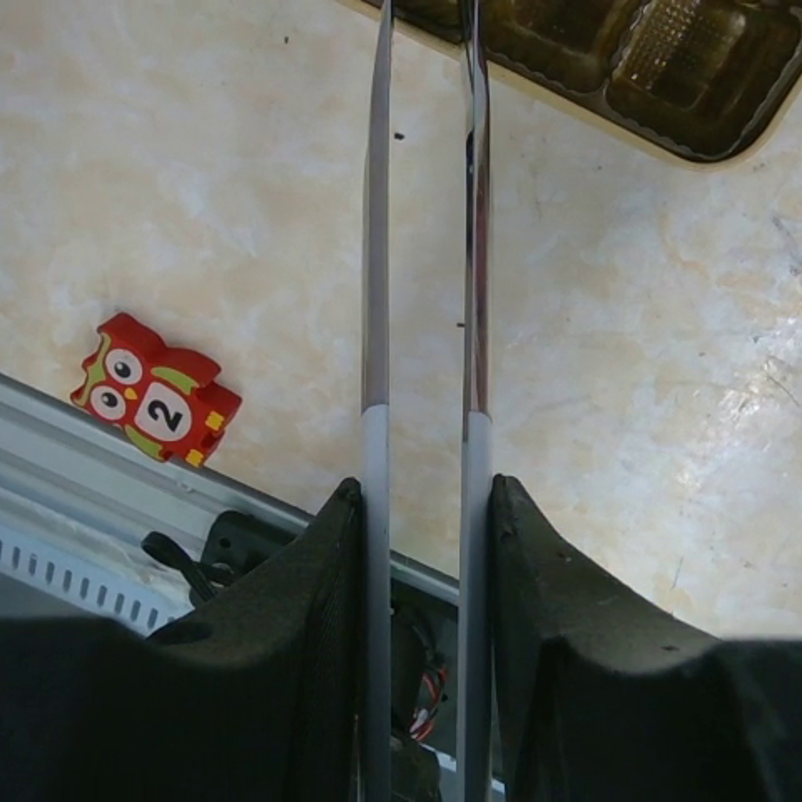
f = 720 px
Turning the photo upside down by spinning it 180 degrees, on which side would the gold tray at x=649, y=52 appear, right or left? Left.
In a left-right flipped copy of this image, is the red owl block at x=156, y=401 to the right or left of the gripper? Right.
